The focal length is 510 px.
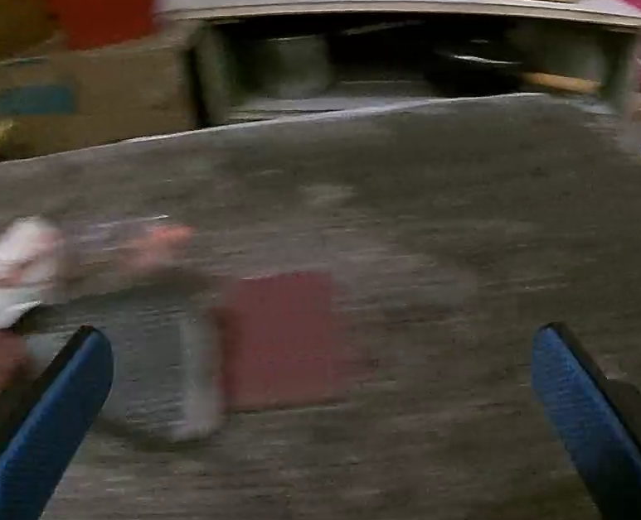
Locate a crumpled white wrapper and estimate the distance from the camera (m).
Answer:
(12, 273), 0.283 m

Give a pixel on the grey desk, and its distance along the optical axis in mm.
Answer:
(484, 240), 318 mm

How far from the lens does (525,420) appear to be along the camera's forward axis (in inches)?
8.48

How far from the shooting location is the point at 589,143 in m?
0.399

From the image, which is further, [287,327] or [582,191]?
[582,191]

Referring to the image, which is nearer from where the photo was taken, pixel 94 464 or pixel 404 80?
pixel 94 464

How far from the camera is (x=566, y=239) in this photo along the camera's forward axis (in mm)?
309

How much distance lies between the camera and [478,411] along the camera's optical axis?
0.733 ft

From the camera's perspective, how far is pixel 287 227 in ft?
1.128

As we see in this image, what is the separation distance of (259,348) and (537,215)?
0.208 meters

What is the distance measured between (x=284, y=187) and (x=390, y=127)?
0.125 m

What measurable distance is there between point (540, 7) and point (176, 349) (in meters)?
0.720

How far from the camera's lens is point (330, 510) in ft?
0.632

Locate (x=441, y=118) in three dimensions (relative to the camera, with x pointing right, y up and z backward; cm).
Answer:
(11.2, 12.8, -45.0)

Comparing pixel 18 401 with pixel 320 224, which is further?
pixel 320 224

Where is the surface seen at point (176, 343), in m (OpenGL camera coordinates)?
(-0.064, -0.039, -0.223)

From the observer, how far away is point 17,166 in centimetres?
41.1

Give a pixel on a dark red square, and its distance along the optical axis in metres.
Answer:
[288,352], 0.260 metres

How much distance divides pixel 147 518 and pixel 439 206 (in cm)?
26.8

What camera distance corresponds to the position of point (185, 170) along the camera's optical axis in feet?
1.300
